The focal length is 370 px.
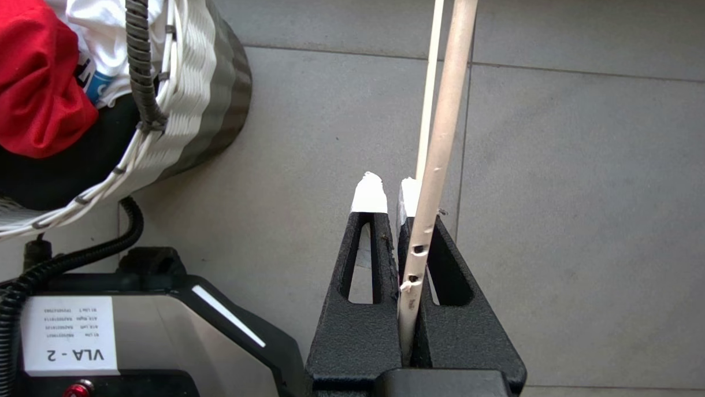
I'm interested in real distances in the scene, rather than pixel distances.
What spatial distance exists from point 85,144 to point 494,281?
0.659 m

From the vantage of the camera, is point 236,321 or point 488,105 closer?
point 236,321

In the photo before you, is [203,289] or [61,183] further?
[203,289]

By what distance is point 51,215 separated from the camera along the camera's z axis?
0.328 metres

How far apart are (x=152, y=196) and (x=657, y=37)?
93.3cm

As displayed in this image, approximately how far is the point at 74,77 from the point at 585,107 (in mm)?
742

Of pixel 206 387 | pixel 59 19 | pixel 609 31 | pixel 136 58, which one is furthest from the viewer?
pixel 609 31

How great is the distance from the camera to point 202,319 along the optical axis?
43.5 cm

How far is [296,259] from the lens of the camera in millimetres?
687

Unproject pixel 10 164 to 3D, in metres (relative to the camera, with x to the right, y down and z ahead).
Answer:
(-0.294, -0.029, 0.325)

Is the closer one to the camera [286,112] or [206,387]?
[206,387]

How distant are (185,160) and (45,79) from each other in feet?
0.681

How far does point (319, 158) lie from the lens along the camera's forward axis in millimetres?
665

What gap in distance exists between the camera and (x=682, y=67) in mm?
667

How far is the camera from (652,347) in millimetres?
740

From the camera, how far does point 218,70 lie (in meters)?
0.442

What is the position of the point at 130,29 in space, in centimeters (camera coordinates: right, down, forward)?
(-13.9, -10.6, 23.8)

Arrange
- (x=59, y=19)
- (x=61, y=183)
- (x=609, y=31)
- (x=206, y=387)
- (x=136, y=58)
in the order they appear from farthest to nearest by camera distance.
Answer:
(x=609, y=31)
(x=206, y=387)
(x=61, y=183)
(x=59, y=19)
(x=136, y=58)

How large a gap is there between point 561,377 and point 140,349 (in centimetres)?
75.4

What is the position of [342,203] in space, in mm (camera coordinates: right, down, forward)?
(-17, 8, 676)

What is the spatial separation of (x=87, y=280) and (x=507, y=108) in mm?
676

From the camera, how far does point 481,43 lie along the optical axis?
64.4 cm

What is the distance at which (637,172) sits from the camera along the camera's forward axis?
27.25 inches
